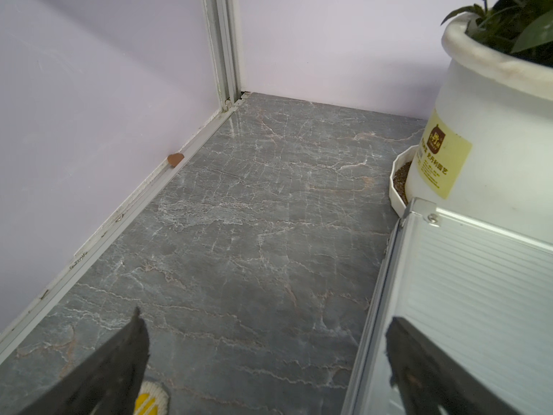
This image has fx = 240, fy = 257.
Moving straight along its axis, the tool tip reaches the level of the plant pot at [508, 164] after 79 mm.
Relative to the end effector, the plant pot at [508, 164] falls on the right.
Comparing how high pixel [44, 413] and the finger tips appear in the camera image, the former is lower.
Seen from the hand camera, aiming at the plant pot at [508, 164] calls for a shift up.
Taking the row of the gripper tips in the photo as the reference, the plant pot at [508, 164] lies above it.
